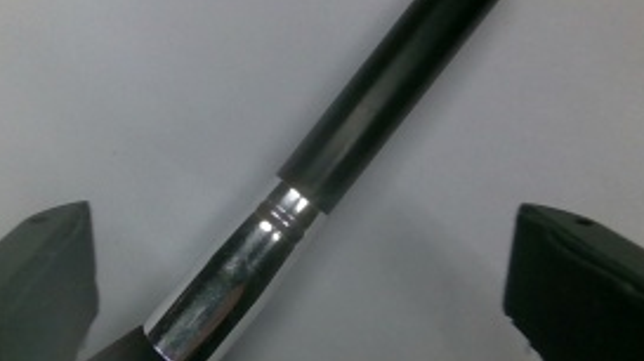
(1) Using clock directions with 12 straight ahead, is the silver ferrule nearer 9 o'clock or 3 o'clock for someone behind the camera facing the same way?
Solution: 9 o'clock
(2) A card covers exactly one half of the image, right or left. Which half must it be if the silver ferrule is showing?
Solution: right
